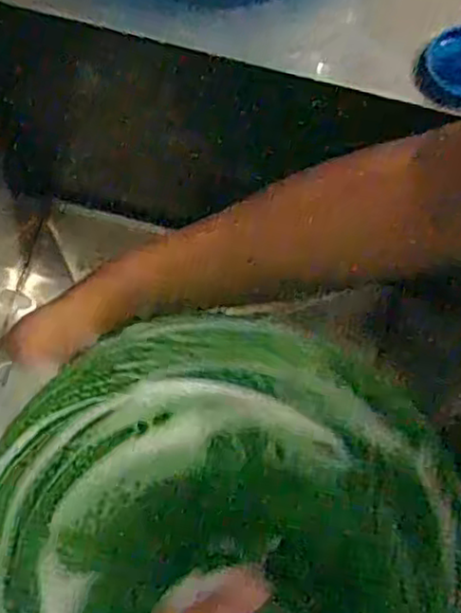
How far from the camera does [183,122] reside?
0.49 meters

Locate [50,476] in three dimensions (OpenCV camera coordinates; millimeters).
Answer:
(-81, 76, 299)

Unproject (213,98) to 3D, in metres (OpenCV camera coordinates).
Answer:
(-0.013, -0.144, 0.481)

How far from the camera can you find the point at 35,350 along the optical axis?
1.448 ft

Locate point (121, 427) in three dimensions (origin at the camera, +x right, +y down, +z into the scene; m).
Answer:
(-0.049, 0.054, 0.300)

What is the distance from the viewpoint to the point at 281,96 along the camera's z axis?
0.48 metres

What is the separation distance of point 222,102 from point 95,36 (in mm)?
99

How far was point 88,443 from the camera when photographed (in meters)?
0.30

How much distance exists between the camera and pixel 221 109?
0.48 m

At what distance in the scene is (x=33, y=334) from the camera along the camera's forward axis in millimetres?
444

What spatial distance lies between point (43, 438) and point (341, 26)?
343 millimetres

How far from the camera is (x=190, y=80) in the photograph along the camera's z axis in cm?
47.5

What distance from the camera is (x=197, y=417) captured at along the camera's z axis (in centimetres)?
30.0

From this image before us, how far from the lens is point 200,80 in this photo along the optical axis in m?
0.47
